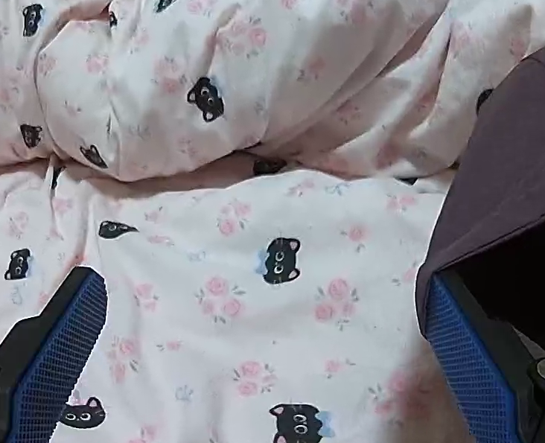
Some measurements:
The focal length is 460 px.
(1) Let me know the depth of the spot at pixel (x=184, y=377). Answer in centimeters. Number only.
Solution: 24.4
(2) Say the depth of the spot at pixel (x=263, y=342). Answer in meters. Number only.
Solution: 0.261
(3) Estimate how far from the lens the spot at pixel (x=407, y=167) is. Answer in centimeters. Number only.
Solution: 33.0
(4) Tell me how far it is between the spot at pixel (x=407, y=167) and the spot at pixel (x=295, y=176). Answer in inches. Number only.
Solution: 3.4
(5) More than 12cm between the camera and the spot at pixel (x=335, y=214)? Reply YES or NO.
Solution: YES
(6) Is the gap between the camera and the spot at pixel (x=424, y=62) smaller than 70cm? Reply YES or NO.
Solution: YES
